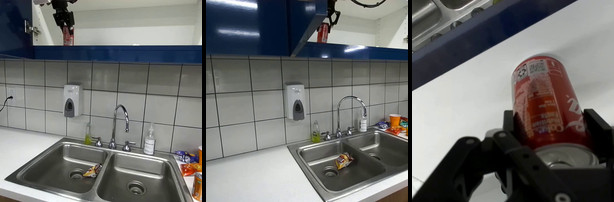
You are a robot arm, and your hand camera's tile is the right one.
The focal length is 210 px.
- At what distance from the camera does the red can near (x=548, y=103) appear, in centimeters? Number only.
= 14.7
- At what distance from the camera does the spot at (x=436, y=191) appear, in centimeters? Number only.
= 8.2
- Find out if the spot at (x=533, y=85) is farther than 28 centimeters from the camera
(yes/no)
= No
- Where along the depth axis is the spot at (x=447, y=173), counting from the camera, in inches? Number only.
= 3.6
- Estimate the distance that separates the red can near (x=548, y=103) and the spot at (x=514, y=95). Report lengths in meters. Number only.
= 0.039
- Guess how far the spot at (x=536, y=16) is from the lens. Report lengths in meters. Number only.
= 0.172
